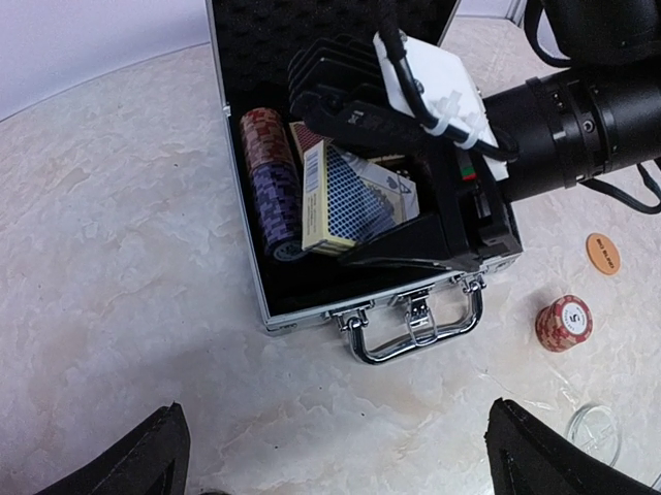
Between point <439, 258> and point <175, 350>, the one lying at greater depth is point <175, 350>.
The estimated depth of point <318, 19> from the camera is 25.5 cm.
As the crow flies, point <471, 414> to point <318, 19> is 32.5 cm.
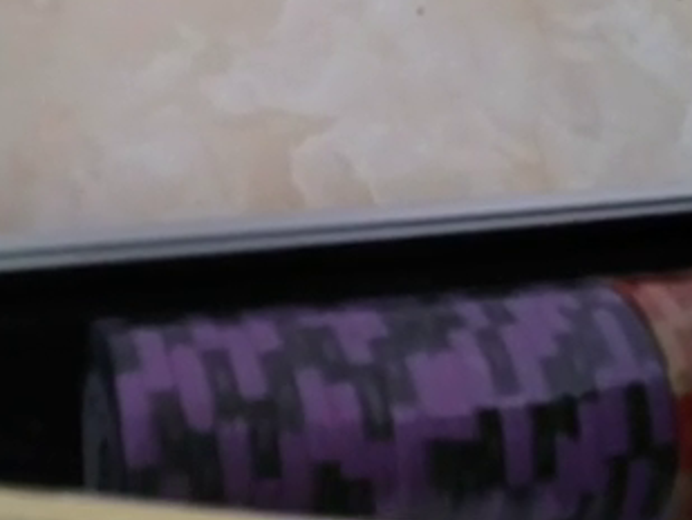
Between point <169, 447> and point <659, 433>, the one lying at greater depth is point <659, 433>.
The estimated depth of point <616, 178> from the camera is 20.8 cm.
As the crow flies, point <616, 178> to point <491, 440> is 8.7 cm.
